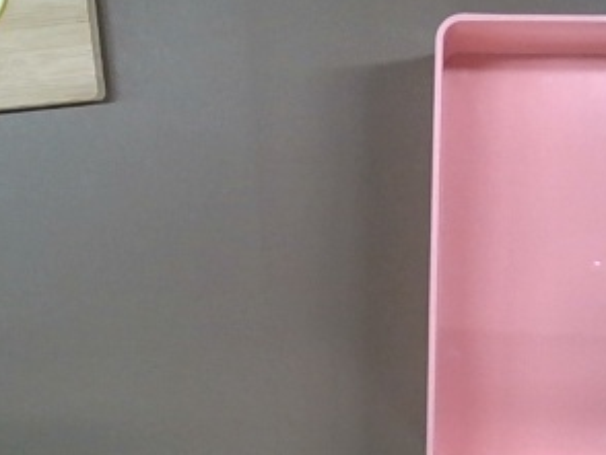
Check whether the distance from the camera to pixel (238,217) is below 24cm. No
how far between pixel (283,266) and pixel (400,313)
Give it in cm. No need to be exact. 9cm
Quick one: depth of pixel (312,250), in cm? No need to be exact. 57cm
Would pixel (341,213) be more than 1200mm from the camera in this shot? No
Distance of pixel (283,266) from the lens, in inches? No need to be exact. 23in
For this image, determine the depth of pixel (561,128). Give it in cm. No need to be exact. 54cm
